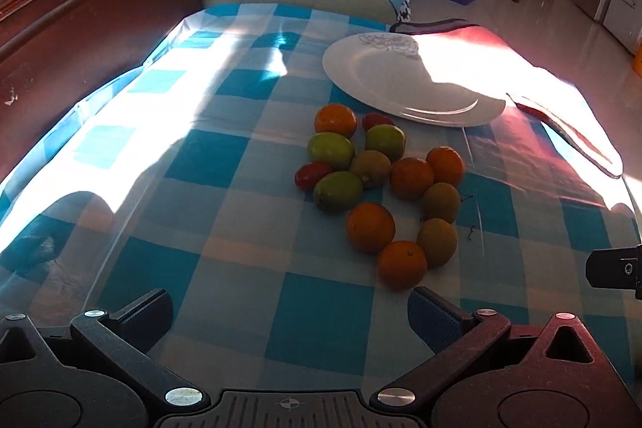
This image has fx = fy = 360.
[request] How wide is the orange fruit at [369, 222], so I know how far to open the claw?
[reply] roughly 0.031 m
[request] How long do you think the green fruit at [329, 147] is?
[reply] roughly 0.035 m
[request] Any idea how far the dark wooden headboard at [3, 62] is from the green fruit at [329, 147]?
[reply] roughly 0.275 m
